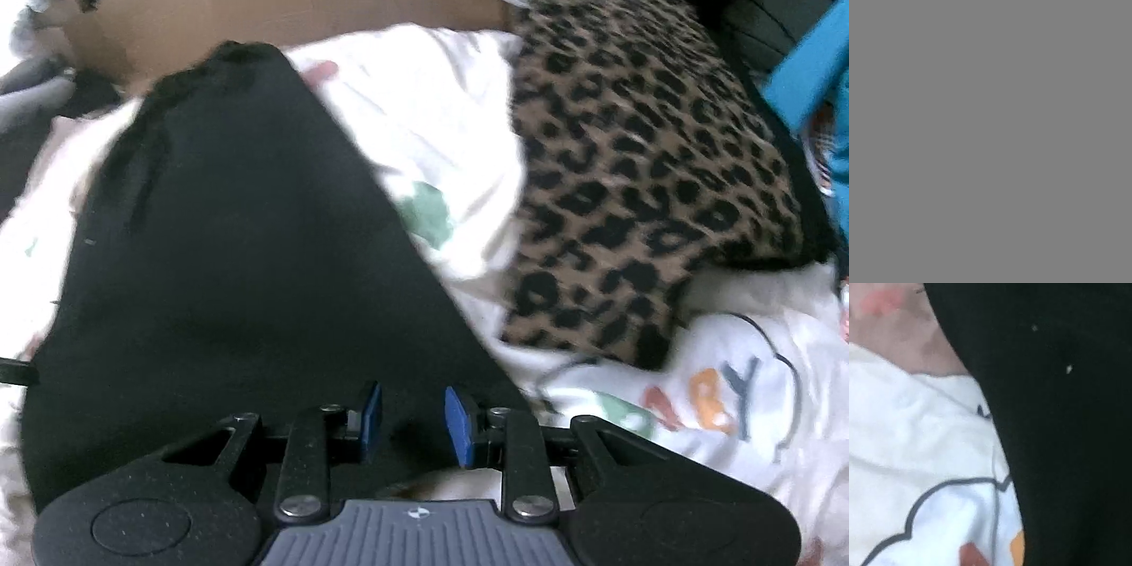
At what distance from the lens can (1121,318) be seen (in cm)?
24.2

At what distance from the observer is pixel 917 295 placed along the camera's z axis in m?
0.277

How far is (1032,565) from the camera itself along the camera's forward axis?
0.522 feet

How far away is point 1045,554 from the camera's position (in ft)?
0.527

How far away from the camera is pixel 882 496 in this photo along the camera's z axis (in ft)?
0.609

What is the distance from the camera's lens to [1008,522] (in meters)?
0.177

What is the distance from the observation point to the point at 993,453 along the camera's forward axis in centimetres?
20.0

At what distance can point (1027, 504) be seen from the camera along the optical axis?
6.77 inches

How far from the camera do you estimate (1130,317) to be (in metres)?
0.244
